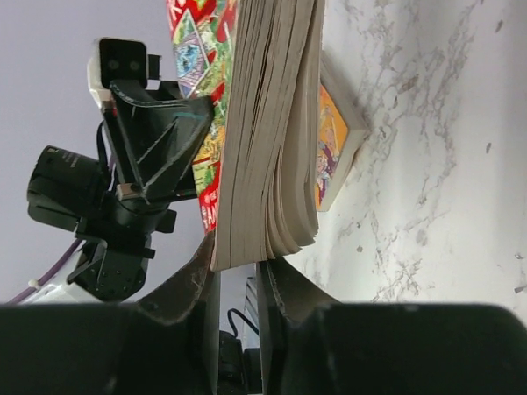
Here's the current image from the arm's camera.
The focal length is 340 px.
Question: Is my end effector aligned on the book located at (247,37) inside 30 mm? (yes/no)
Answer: No

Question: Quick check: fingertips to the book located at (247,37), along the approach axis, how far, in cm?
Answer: 2.3 cm

